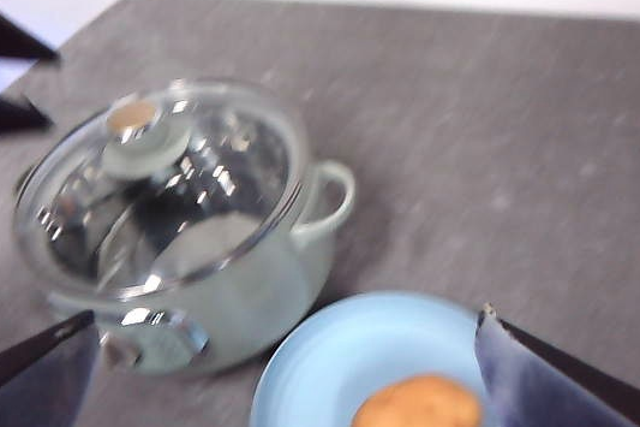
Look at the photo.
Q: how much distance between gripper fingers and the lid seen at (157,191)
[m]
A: 0.430 metres
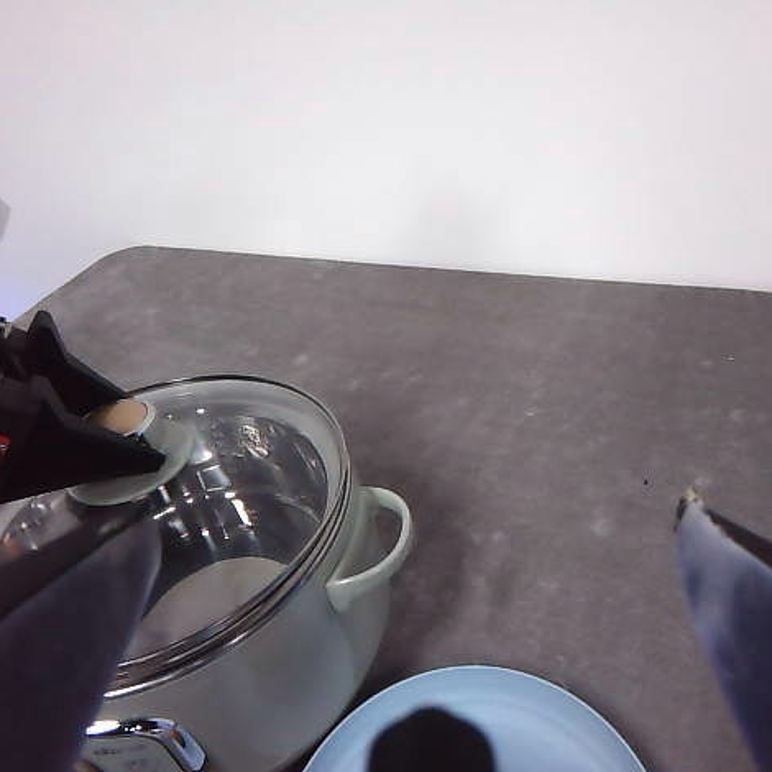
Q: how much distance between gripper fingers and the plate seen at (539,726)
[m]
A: 0.344 metres
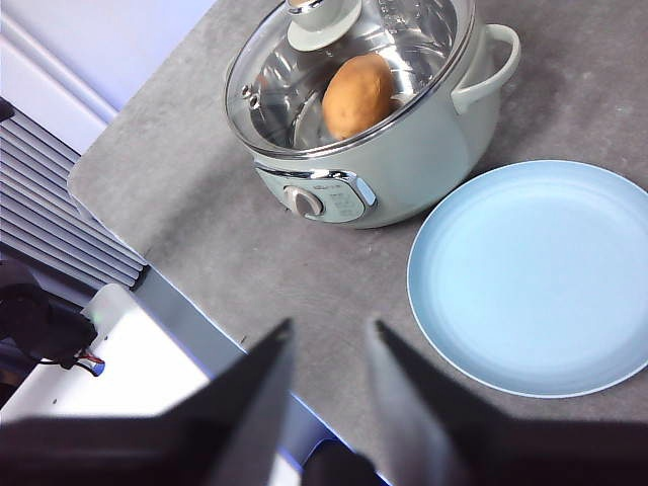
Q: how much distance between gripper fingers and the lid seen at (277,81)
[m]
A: 0.415 metres
